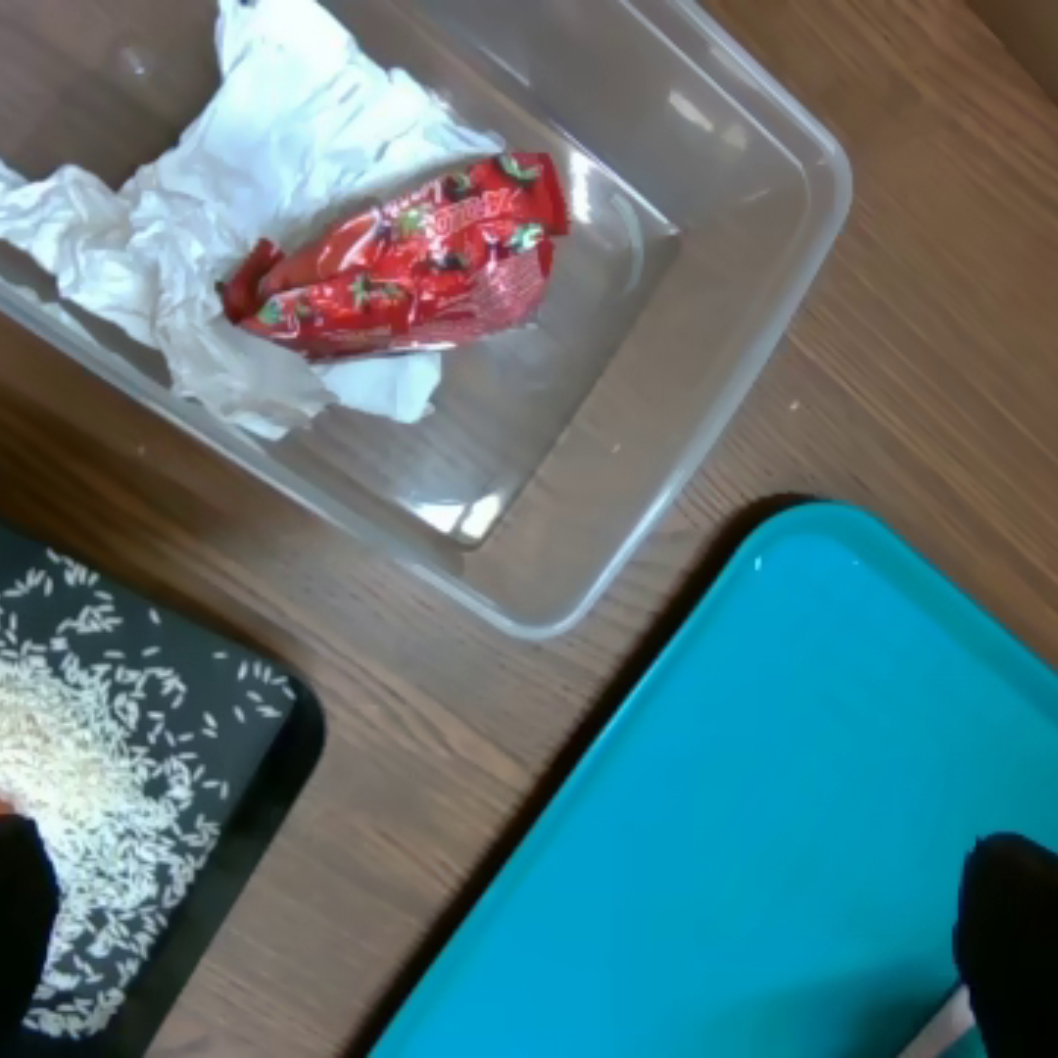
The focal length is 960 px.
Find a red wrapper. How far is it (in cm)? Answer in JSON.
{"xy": [424, 274], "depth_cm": 30.7}
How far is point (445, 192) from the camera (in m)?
0.307
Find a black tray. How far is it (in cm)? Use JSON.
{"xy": [260, 753], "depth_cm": 36.8}
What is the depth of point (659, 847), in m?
0.417
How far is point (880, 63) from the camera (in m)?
0.402
